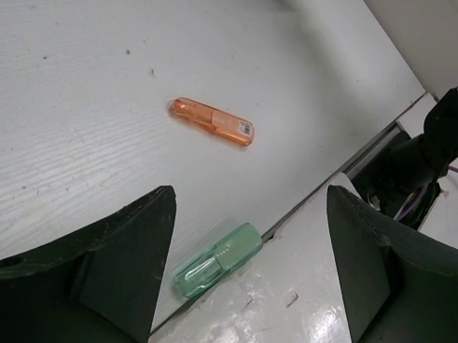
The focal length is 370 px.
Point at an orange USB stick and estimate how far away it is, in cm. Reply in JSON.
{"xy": [212, 121], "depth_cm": 33.8}
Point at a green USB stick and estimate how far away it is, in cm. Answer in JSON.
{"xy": [216, 264], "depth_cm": 27.9}
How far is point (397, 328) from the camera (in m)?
0.071
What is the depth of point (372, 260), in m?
0.086
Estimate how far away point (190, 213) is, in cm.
29.7
